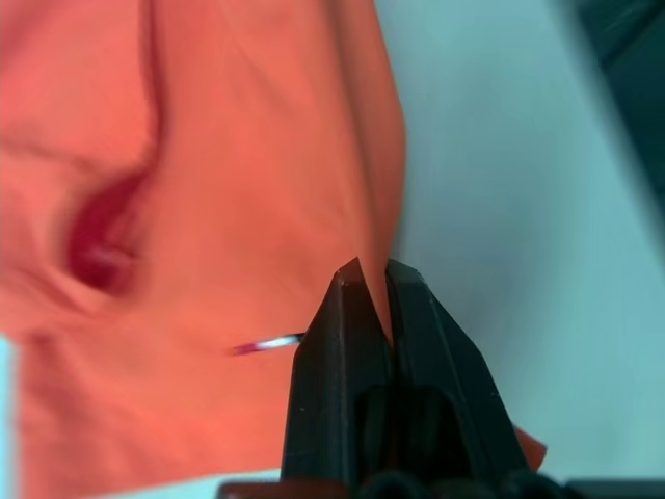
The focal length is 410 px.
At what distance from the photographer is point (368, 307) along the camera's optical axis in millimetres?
72

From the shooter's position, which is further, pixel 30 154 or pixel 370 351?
pixel 30 154

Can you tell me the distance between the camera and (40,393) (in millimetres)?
182

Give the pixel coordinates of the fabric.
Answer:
(209, 208)

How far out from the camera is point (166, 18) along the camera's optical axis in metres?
0.168

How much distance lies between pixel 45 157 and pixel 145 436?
0.129 meters

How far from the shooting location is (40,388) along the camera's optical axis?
182 millimetres

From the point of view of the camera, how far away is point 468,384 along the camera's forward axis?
0.203 ft

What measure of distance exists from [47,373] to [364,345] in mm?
181

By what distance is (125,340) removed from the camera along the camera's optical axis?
17.0 centimetres

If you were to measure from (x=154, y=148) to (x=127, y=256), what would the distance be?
0.151 feet

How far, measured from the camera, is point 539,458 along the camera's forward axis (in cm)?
6.7

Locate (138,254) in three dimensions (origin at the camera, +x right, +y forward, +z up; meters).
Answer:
(-0.079, 0.168, -0.002)

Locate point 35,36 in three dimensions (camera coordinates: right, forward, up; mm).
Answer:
(-135, 186, 96)

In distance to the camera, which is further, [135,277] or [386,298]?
[135,277]

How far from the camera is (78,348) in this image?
0.588 ft
